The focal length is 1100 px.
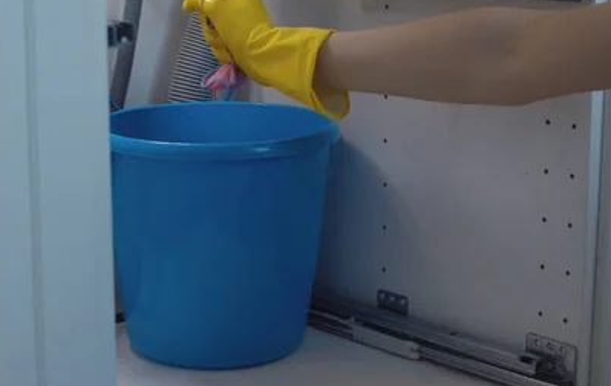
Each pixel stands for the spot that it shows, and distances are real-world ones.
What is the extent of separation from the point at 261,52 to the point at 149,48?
57cm

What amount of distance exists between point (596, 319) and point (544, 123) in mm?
262

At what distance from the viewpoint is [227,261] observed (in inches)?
57.9

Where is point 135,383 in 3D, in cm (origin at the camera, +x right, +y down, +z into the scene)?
(-23, 25, 148)

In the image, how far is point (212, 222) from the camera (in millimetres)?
1447

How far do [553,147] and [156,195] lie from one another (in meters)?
0.52

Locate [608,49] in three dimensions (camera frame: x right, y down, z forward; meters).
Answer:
(0.28, -0.13, 1.03)

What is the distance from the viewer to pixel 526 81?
3.66 ft

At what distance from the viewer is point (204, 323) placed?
150 centimetres

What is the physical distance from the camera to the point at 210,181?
1426mm

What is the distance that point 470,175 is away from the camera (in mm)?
1499

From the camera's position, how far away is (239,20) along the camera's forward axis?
136 centimetres

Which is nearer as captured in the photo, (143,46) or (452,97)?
(452,97)

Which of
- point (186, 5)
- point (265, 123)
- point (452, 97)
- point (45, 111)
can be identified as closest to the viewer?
point (45, 111)

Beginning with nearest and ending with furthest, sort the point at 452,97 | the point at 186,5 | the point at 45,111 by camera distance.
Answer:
1. the point at 45,111
2. the point at 452,97
3. the point at 186,5

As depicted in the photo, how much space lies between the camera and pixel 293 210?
1.50m

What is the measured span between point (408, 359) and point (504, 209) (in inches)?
10.3

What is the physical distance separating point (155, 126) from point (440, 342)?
0.53 metres

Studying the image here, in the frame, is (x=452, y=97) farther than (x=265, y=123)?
No

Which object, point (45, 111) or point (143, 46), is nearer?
point (45, 111)

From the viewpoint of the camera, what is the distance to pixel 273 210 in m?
1.47

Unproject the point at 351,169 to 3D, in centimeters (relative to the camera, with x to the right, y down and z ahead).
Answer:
(7, -4, 168)

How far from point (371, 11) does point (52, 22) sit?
82 cm
